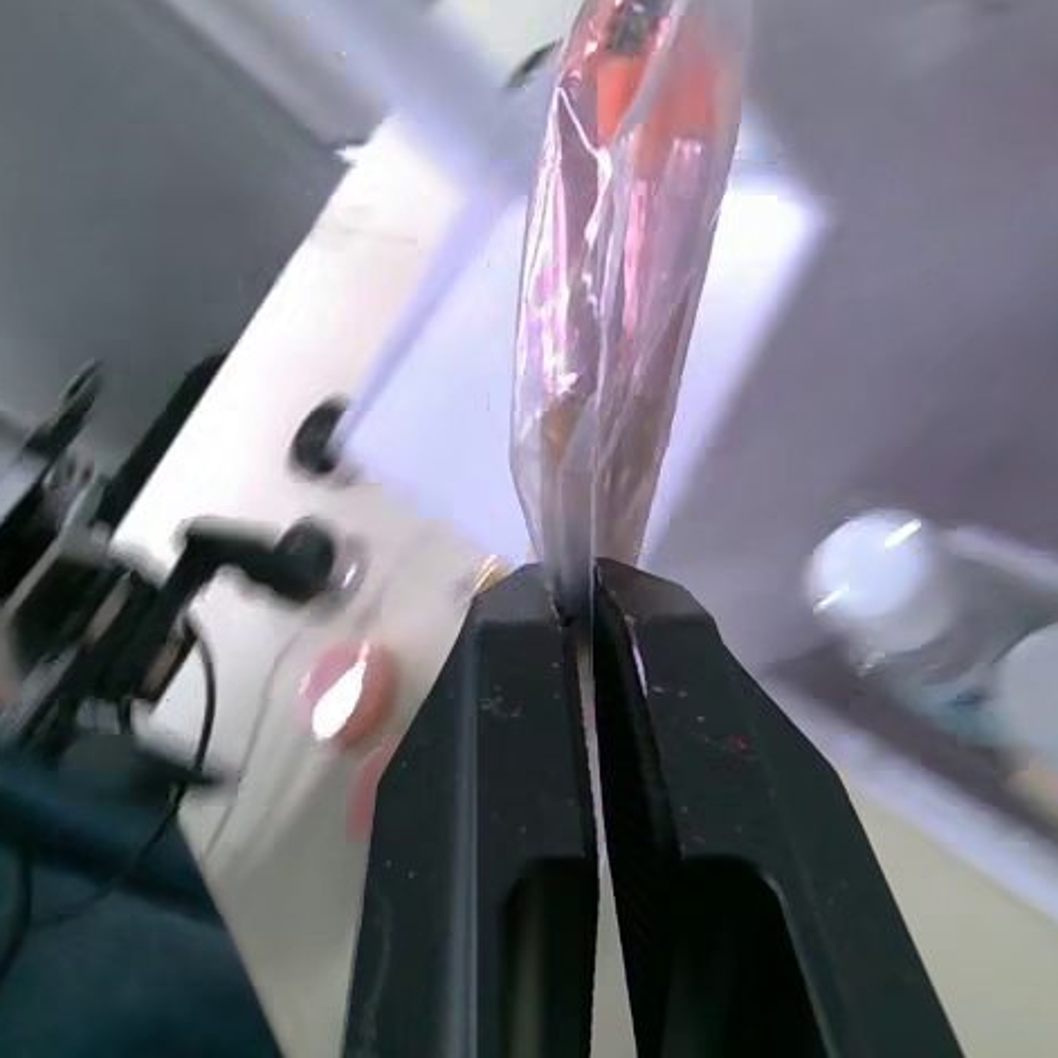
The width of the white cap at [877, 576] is 2.6 cm.
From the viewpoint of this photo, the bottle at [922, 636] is 17.3 cm away.
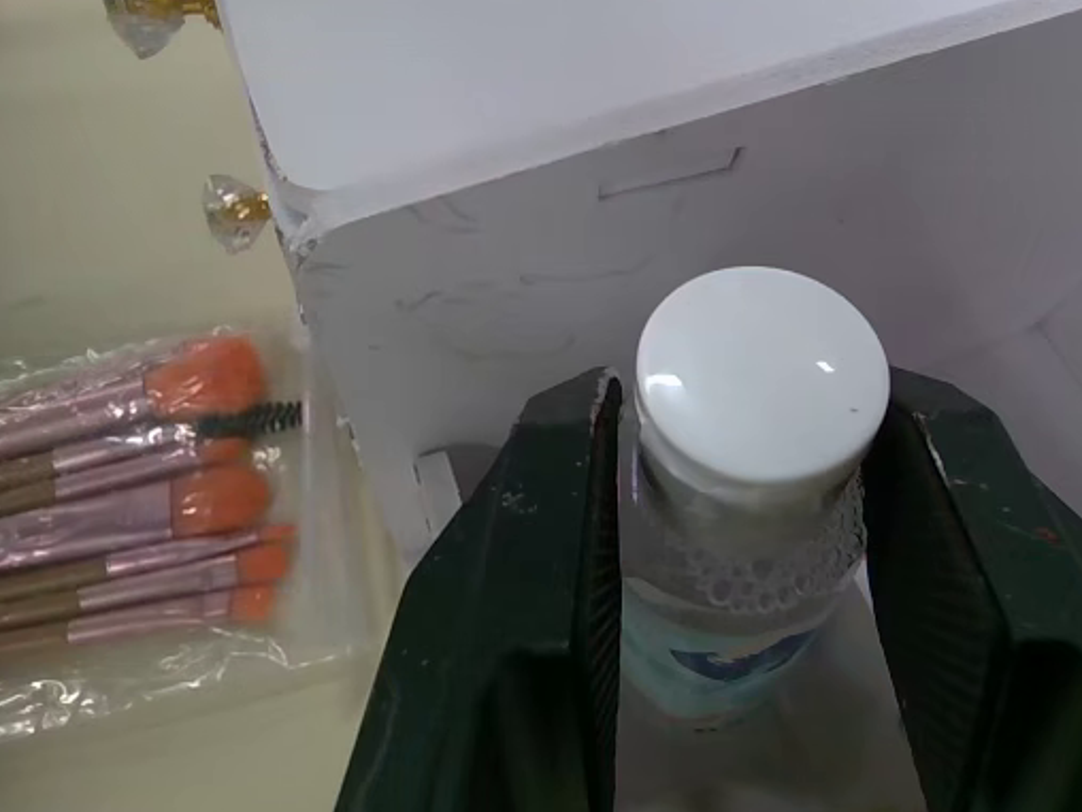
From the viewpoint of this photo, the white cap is 7.7 cm away.
